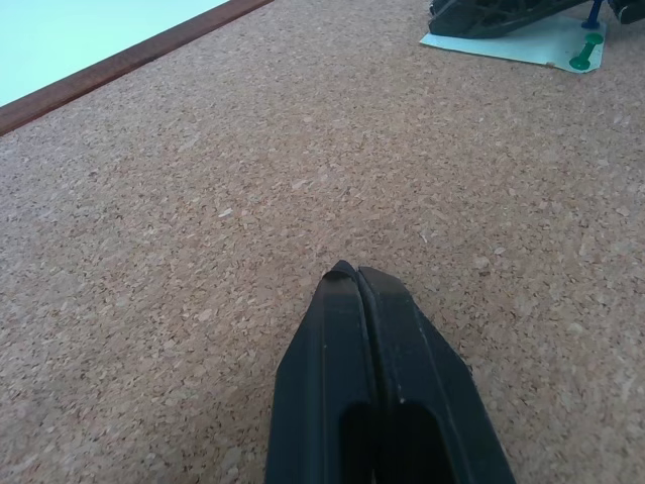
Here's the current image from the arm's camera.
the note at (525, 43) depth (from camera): 6.9 inches
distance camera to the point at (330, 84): 6.6 inches
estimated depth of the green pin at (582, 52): 6.3 inches
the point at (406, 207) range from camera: 4.8 inches
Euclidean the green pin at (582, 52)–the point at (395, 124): 3.4 inches
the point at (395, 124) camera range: 5.8 inches
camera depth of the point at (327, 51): 7.3 inches
